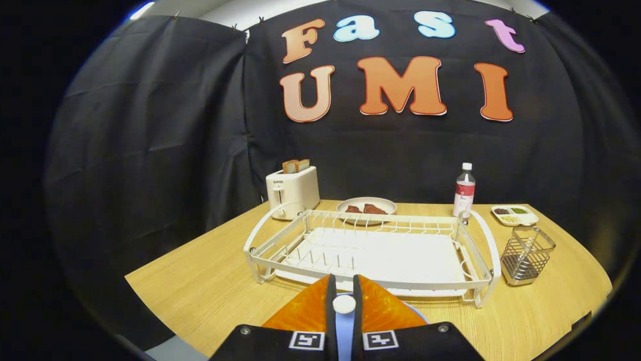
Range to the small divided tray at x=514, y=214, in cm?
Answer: 43 centimeters
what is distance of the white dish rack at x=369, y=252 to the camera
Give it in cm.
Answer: 40 centimeters
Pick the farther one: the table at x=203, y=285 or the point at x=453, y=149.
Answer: The point at x=453, y=149
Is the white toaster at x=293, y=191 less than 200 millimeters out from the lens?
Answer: No
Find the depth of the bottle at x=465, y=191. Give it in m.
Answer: 0.48 meters
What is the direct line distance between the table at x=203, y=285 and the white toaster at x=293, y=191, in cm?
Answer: 38 centimeters
